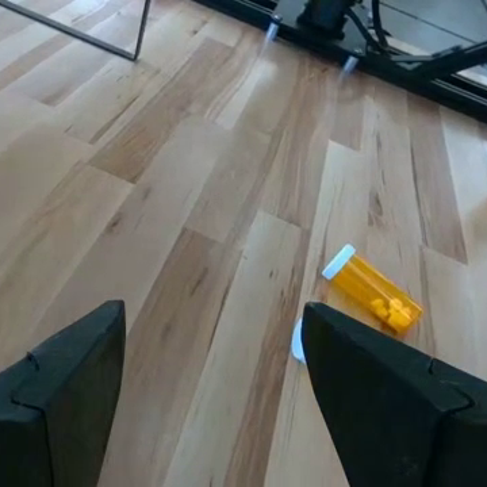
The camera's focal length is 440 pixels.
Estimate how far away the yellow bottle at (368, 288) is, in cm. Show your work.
Physical span ~ 6.1 cm
Endpoints: (334, 258), (411, 325)
Apparent span = sqrt((411 - 334)**2 + (325 - 258)**2) = 102 px
Depth = focal length * physical span / apparent span = 440 * 6.1 / 102 = 26.3 cm
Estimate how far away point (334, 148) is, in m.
0.42
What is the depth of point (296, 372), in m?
0.25
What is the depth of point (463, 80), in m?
0.57
